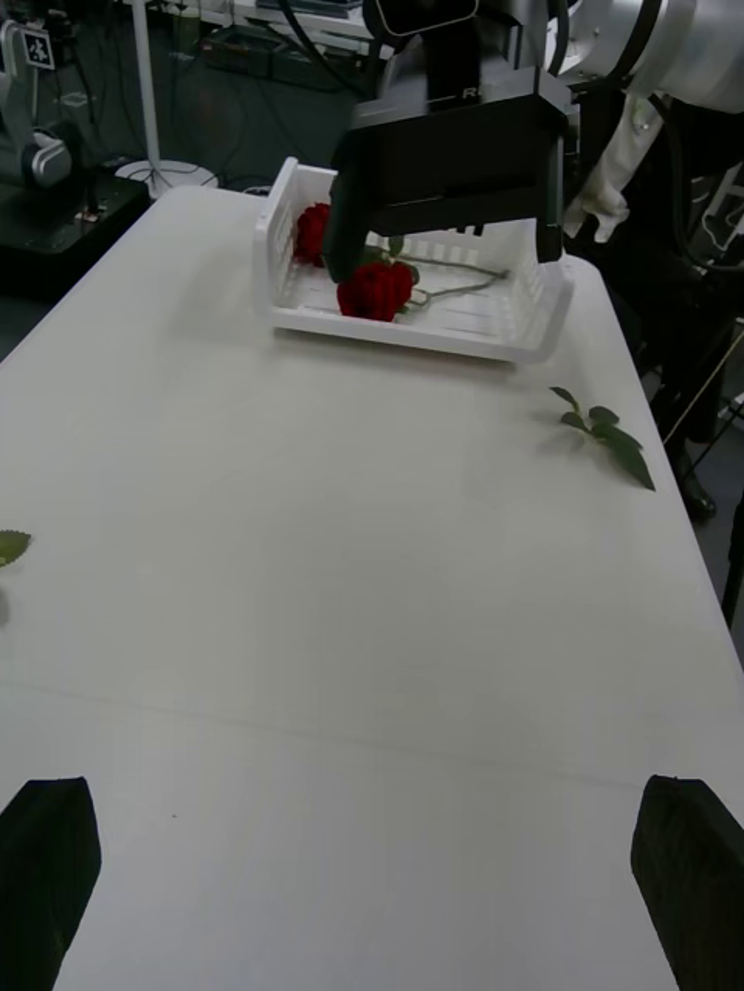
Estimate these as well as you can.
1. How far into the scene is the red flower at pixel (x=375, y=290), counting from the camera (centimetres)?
71.4cm or so.
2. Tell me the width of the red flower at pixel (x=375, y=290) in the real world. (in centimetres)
Somewhere near 9.1cm.
